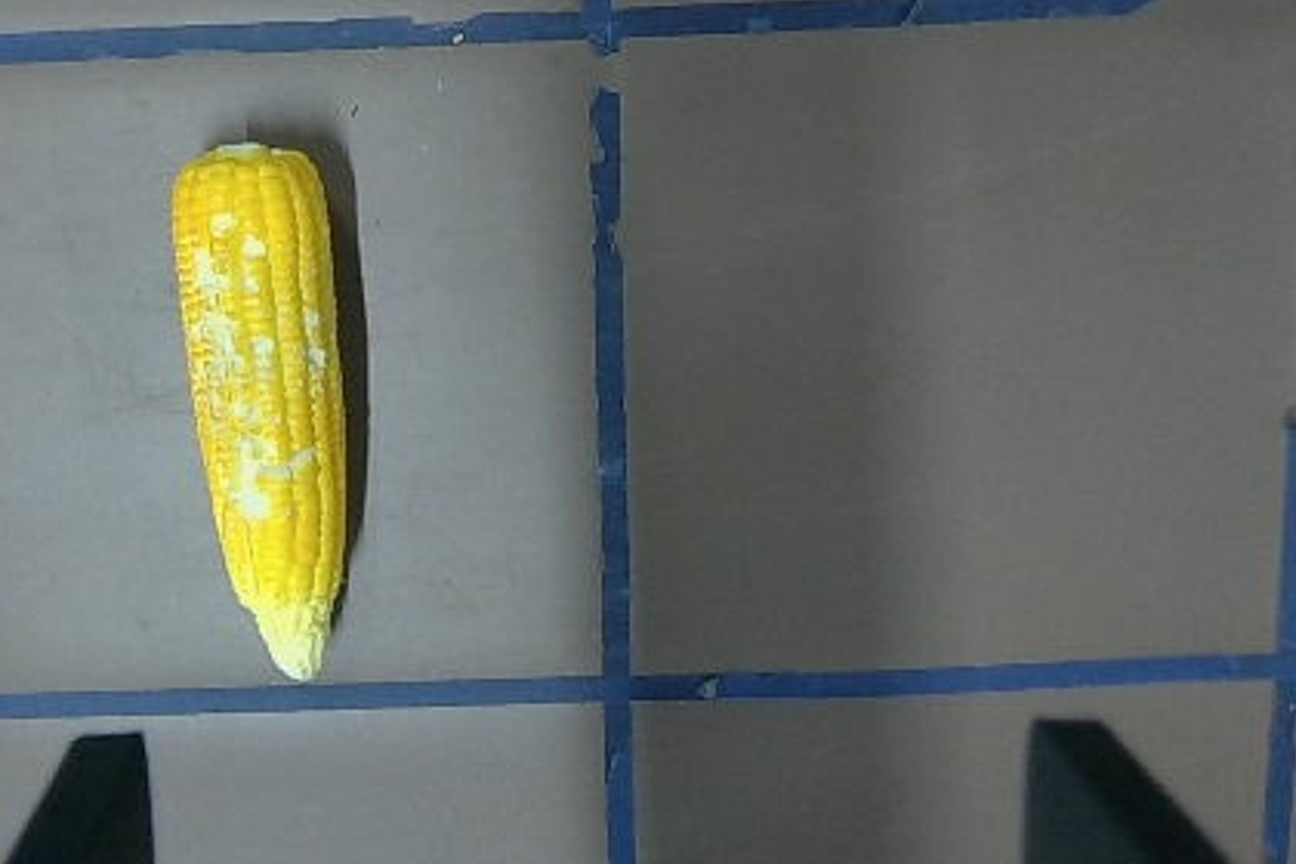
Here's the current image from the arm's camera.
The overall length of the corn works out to 18.6 cm.
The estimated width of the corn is 4.8 cm.
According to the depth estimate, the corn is 44.4 cm from the camera.
